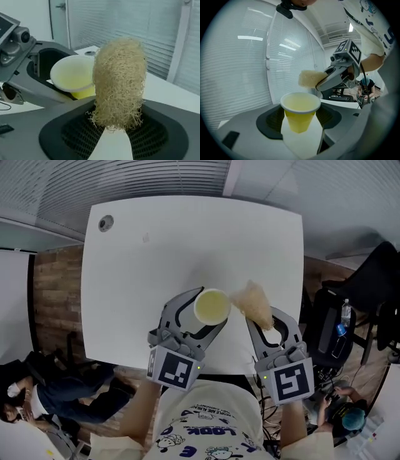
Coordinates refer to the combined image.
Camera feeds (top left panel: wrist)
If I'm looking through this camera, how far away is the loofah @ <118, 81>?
10 cm.
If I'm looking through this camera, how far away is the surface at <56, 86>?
15 cm.
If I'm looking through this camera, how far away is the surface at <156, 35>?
40 cm.
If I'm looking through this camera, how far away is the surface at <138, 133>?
10 cm.
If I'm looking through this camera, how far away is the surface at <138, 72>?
10 cm.
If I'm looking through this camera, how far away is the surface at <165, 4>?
30 cm.
